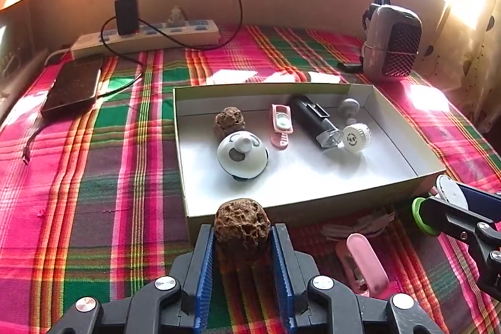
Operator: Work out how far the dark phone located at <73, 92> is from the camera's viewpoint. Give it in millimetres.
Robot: 269 millimetres
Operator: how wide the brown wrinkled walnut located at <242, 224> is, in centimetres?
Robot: 2.4 centimetres
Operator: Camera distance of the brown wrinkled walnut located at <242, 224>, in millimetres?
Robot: 109 millimetres
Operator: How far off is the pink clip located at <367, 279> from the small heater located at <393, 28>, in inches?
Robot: 13.9 inches
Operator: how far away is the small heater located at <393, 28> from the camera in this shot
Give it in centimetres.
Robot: 31.1 centimetres
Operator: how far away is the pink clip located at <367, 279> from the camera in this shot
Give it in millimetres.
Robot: 143 millimetres
